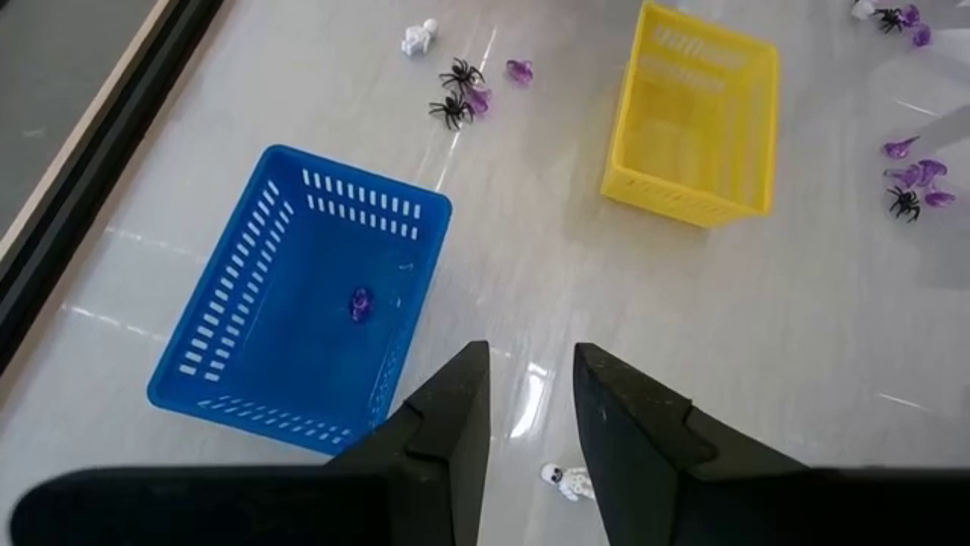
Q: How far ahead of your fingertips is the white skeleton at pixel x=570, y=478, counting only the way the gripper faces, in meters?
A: approximately 0.147 meters
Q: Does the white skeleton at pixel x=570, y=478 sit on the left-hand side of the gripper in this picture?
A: no
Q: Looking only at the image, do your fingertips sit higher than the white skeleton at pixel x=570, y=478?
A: yes
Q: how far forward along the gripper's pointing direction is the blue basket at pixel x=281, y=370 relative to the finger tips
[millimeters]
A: approximately 164 millimeters
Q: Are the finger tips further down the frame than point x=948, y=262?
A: yes
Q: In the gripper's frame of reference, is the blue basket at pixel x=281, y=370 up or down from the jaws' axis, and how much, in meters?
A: down 0.099 meters
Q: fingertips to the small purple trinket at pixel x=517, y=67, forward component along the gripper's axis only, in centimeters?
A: approximately 33.2 centimeters
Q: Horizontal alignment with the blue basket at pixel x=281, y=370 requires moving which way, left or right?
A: left
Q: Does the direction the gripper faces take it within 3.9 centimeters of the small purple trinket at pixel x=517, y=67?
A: no
